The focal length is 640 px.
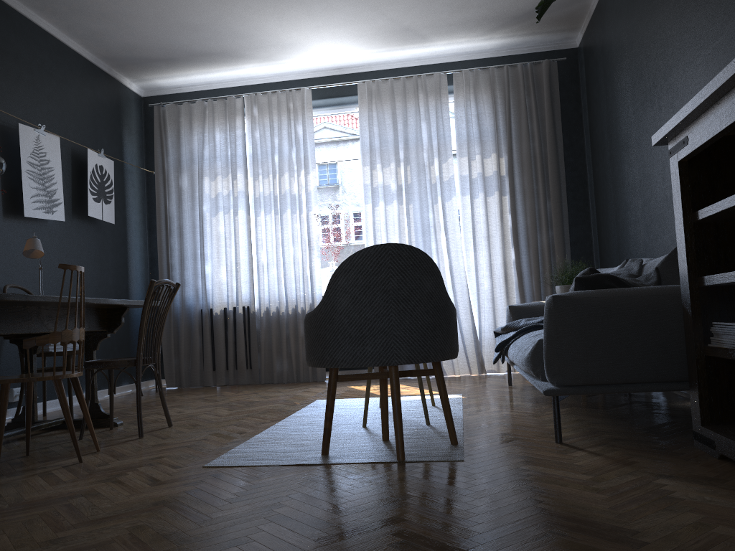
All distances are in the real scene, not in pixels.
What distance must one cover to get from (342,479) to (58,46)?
4633 millimetres

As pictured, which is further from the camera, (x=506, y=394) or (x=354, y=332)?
(x=506, y=394)

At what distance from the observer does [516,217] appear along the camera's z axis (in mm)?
5674

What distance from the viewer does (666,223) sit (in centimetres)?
376

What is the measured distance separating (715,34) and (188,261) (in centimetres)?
475

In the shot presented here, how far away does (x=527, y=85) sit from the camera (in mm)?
5763

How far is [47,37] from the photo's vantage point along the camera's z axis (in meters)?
5.00

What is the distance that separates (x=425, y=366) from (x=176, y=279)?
3.33m

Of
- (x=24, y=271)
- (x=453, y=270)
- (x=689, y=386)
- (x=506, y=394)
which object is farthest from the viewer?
(x=453, y=270)

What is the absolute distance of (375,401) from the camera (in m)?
4.16

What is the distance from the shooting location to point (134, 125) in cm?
630

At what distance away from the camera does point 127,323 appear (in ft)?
19.4

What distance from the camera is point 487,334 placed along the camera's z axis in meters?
5.71

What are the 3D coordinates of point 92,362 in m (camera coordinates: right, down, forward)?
(-1.43, 0.40, 3.31)

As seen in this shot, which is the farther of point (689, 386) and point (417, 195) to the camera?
point (417, 195)

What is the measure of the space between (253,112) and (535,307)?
331 cm

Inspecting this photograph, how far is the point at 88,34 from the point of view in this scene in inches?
204

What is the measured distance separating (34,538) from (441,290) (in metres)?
1.56

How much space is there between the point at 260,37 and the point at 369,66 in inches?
45.8

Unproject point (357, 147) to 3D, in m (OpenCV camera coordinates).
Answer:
(-0.10, -1.38, 6.36)

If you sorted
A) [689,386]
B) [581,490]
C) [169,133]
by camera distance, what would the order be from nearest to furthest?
[581,490] < [689,386] < [169,133]

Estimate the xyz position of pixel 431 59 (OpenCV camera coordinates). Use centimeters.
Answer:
(61, -216, 606)

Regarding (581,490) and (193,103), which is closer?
(581,490)
